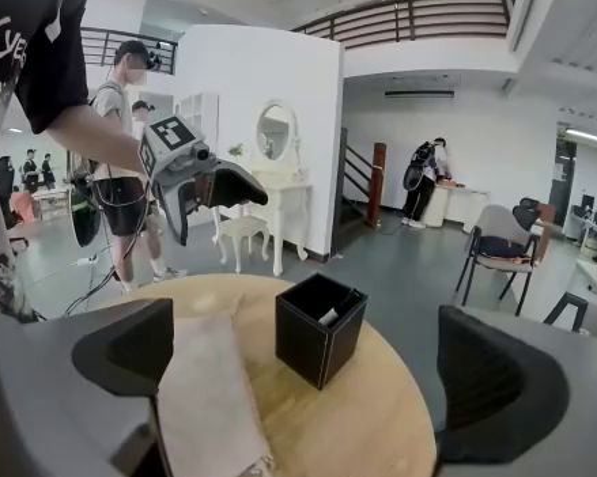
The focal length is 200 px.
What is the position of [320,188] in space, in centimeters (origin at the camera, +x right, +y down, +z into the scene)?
(19.9, -45.6, 182.6)

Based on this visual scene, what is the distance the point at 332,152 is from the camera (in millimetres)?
1656

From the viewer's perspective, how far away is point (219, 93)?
2.355 metres

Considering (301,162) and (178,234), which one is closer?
(178,234)

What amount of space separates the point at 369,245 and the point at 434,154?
209.9cm

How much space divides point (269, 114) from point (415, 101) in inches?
112.83

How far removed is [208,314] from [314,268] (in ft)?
5.303

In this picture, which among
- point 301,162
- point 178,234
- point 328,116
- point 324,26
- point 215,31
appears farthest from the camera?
point 324,26

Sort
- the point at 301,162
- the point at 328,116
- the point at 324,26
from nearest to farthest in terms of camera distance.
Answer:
1. the point at 328,116
2. the point at 301,162
3. the point at 324,26

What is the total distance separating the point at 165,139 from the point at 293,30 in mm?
4814

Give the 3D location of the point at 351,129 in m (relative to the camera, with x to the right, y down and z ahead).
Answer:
(1.111, -2.231, 3.819)

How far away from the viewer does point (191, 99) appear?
2.454 metres

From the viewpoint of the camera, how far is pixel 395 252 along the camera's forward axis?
2.336 metres

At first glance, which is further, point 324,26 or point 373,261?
point 324,26

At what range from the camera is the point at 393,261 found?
6.923ft

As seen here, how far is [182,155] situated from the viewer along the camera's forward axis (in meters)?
0.261

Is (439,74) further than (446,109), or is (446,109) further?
(446,109)

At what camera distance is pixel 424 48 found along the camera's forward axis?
1.781 meters

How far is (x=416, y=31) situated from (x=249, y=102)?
8.755 feet

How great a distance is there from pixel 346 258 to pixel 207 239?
164.8 cm

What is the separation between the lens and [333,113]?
60.36 inches

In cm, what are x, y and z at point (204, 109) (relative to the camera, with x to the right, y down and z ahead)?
(-131.2, -174.6, 235.2)

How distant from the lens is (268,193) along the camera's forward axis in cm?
163.0
